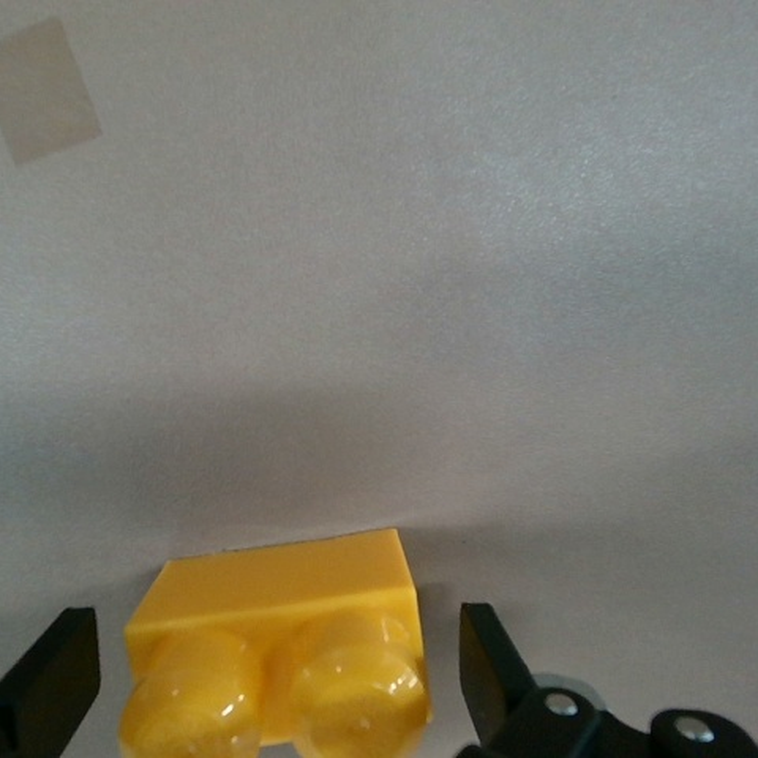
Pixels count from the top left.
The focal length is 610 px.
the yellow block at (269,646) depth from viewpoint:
12.9 cm.
